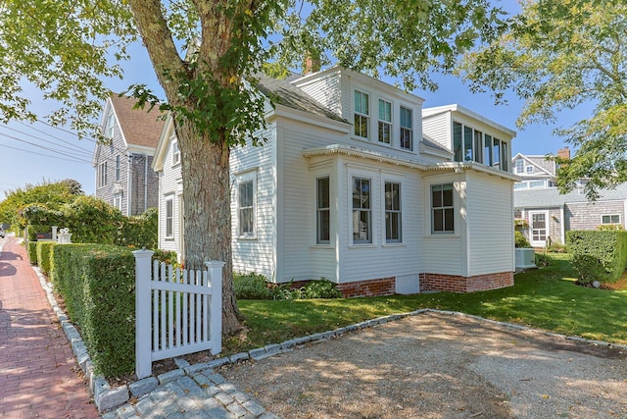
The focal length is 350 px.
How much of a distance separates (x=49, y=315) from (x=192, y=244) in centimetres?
458

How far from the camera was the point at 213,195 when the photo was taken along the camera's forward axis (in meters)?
5.34

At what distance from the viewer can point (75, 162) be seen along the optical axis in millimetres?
29984

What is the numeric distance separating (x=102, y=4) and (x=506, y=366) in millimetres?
9631

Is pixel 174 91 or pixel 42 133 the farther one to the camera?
pixel 42 133

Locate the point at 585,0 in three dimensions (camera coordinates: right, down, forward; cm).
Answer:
(424, -325, 552)

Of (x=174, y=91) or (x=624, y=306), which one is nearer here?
(x=174, y=91)

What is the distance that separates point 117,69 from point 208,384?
929 centimetres

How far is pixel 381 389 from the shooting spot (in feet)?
12.8

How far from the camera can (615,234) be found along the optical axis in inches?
492

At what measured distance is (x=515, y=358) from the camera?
4.94 meters

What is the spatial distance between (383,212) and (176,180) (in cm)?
879

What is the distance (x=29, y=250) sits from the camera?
14.7 m

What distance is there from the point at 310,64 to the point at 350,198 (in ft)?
21.6

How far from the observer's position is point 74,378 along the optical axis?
450cm

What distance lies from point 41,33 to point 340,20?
22.9 feet

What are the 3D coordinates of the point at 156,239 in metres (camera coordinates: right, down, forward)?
(-8.17, 1.58, 18.42)

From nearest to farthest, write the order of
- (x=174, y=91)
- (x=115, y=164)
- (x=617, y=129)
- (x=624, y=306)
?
(x=174, y=91), (x=624, y=306), (x=617, y=129), (x=115, y=164)

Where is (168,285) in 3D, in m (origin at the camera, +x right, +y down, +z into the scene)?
(-1.77, 0.92, 4.34)

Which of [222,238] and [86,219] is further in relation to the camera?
[86,219]

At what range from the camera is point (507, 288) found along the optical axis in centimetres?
1133

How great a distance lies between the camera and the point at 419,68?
8289 millimetres

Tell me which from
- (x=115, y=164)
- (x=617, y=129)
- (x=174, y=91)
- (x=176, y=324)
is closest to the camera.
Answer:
(x=176, y=324)
